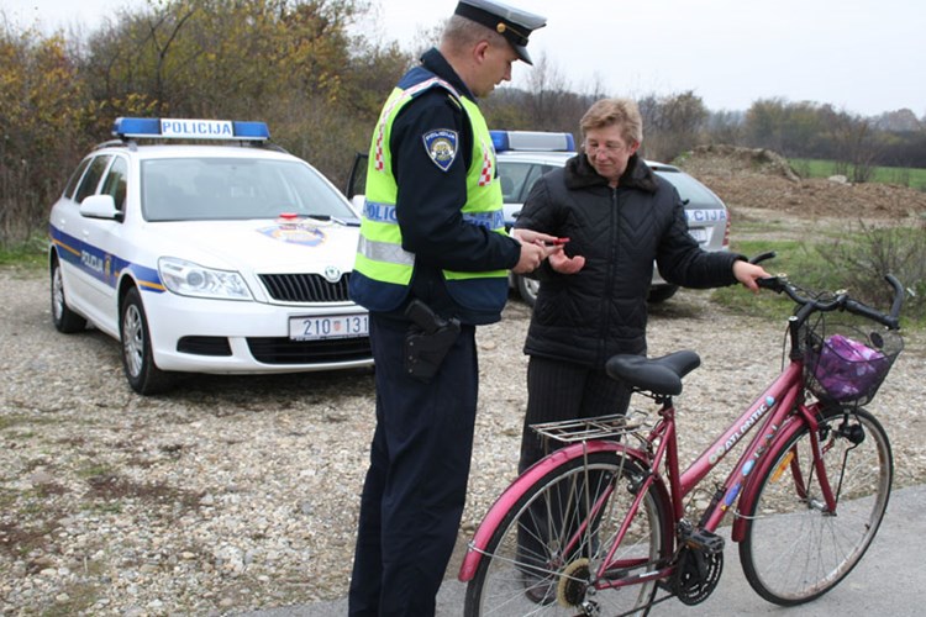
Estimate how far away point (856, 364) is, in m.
3.031
